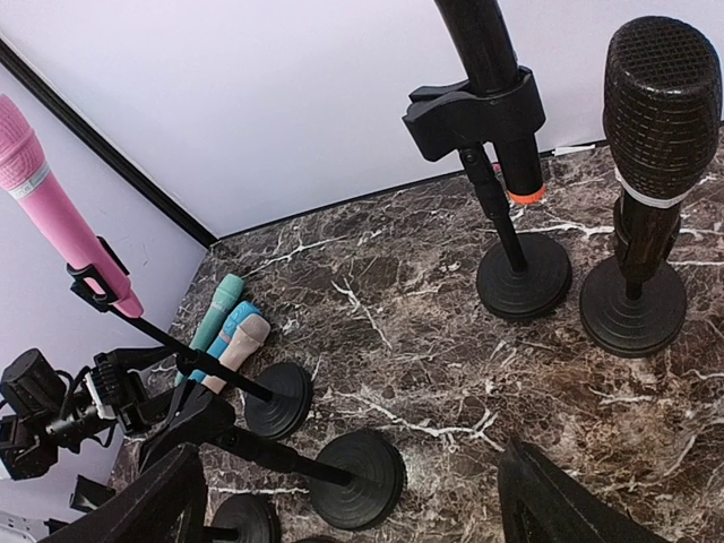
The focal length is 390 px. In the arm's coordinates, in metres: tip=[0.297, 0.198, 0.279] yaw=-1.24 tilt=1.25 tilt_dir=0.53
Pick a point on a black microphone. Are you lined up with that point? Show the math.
Black microphone: pixel (662, 87)
Spot straight below the gripper: (520, 517)
Error right in the picture ≈ 0.116 m
Error up in the picture ≈ 0.061 m
Picture right, in the arm's axes = (cos(yaw), sin(yaw)) = (cos(-1.24), sin(-1.24)) = (0.325, -0.946)
Picture up, in the arm's axes = (-sin(yaw), cos(yaw)) = (0.946, 0.325)
Move = error right · picture right + error up · picture up = 0.116 · (0.325, -0.946) + 0.061 · (0.946, 0.325) = (0.095, -0.090) m
Target = tip + move = (0.297, 0.198) + (0.095, -0.090) = (0.392, 0.108) m
Length of the move = √(0.095² + (-0.090)²) = 0.131 m
Lined up (within 0.02 m)? 0.131 ≥ 0.02, so no
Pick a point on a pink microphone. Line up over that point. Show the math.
Pink microphone: pixel (28, 180)
Spot straight below the gripper: (520, 517)
Error right in the picture ≈ -0.184 m
Error up in the picture ≈ 0.152 m
Picture right, in the arm's axes = (cos(yaw), sin(yaw)) = (cos(-1.24), sin(-1.24)) = (0.325, -0.946)
Picture up, in the arm's axes = (-sin(yaw), cos(yaw)) = (0.946, 0.325)
Move = error right · picture right + error up · picture up = -0.184 · (0.325, -0.946) + 0.152 · (0.946, 0.325) = (0.084, 0.223) m
Target = tip + move = (0.297, 0.198) + (0.084, 0.223) = (0.381, 0.421) m
Length of the move = √(0.084² + 0.223²) = 0.238 m
Lined up to begin with (within 0.02 m)? 0.238 ≥ 0.02, so no
